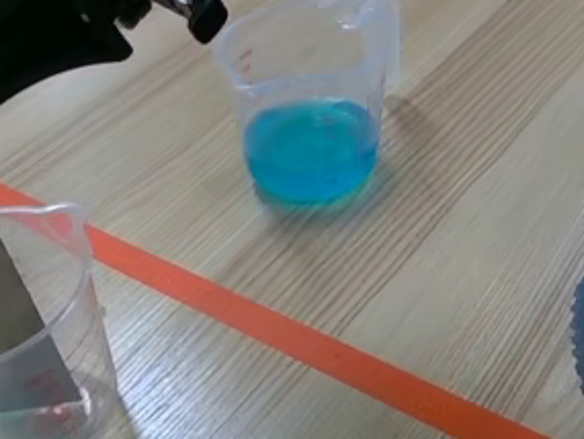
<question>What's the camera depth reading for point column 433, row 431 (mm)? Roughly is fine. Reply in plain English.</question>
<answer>The z-distance from the camera to point column 433, row 431 is 336 mm.</answer>
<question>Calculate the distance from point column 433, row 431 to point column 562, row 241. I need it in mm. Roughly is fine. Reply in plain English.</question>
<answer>The straight-line distance between point column 433, row 431 and point column 562, row 241 is 136 mm.</answer>
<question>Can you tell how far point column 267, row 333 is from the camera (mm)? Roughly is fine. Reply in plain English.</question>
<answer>The z-distance from the camera to point column 267, row 333 is 385 mm.</answer>
